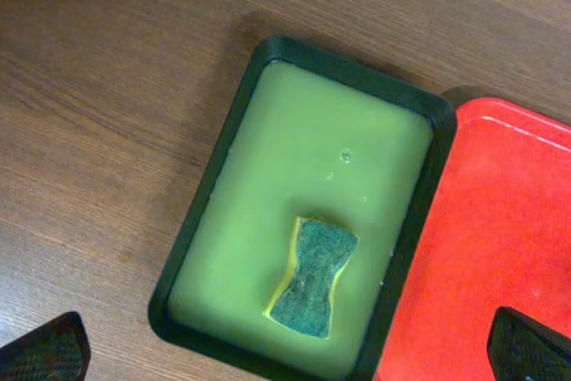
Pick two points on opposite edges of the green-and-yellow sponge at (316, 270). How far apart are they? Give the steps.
Actual span ~ 9.6 cm
Edge pixels: (296, 330), (332, 224)
Span in pixels = sqrt((332 - 296)**2 + (330 - 224)**2) = 112 px
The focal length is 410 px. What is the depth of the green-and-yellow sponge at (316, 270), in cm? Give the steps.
Distance from the camera = focal length * actual span / span in pixels = 410 * 9.6 / 112 = 35.1 cm
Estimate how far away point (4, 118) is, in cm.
36.6
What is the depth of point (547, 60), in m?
0.412
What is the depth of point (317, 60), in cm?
37.0
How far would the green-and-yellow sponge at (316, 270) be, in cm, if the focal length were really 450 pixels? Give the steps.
Distance from the camera = focal length * actual span / span in pixels = 450 * 9.6 / 112 = 38.6 cm
